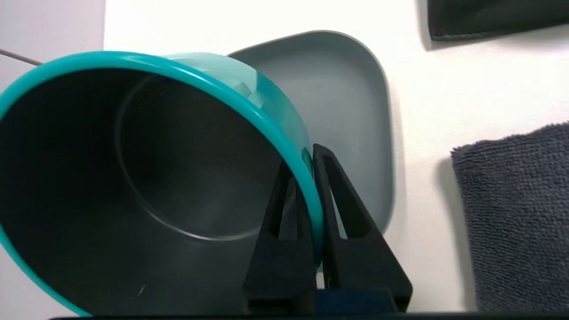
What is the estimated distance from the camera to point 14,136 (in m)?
0.079

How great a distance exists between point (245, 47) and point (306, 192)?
190 millimetres

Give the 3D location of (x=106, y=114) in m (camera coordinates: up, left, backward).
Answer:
(0.016, 0.060, -0.096)

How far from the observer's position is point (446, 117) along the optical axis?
154 mm

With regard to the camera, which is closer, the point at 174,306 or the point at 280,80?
the point at 174,306

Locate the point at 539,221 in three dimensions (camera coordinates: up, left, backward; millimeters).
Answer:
(-22, -93, -103)

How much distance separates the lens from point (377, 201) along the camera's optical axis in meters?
0.164

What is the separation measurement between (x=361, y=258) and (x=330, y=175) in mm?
32

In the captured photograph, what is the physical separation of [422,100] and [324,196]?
0.403ft

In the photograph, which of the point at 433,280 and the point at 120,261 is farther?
the point at 433,280

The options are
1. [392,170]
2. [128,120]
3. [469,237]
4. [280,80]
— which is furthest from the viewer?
[280,80]

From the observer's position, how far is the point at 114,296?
9.2 cm

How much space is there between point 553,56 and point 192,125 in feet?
0.555

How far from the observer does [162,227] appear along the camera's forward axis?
0.117 meters

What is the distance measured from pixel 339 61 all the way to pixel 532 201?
123mm

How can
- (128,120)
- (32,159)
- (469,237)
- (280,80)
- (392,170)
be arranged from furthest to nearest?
(280,80) → (392,170) → (469,237) → (128,120) → (32,159)

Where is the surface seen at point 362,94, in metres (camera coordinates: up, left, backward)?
(0.041, -0.048, -0.174)

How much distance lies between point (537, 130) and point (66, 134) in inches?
6.37

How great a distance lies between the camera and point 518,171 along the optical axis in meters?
0.108

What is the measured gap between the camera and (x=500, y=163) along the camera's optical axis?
0.368 feet

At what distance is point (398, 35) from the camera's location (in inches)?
6.69

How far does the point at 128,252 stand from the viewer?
10.4 cm
